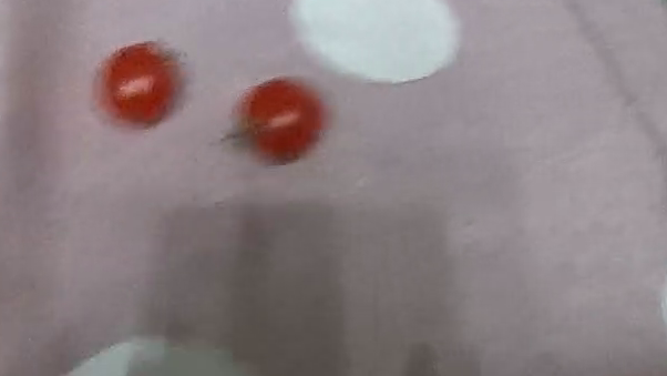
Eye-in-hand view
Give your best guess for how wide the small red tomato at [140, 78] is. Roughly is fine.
0.03 m
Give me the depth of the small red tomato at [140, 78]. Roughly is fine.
0.22 m
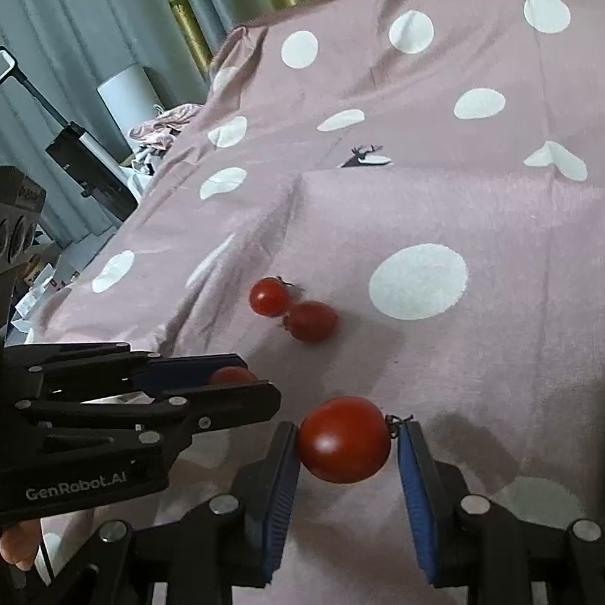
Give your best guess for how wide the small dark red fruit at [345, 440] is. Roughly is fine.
0.03 m
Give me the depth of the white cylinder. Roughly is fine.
0.82 m
